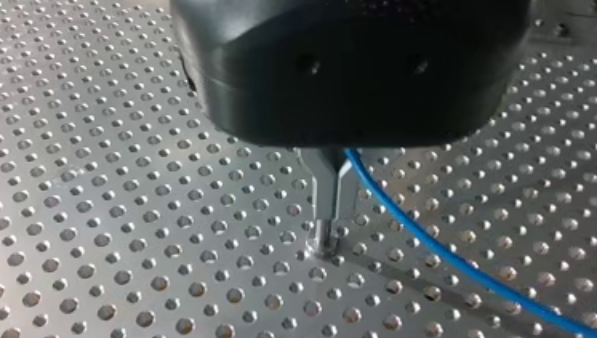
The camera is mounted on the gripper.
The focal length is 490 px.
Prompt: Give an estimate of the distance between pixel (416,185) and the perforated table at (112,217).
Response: 18.3 centimetres.

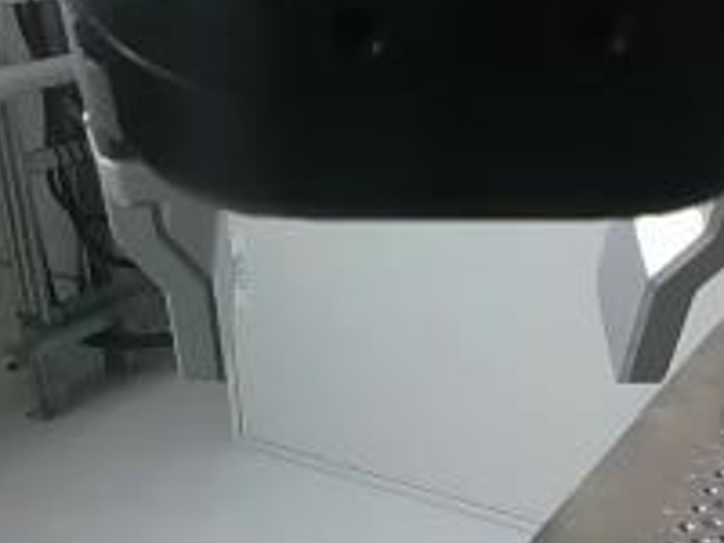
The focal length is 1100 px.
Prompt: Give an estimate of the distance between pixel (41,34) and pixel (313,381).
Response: 82.5 centimetres.

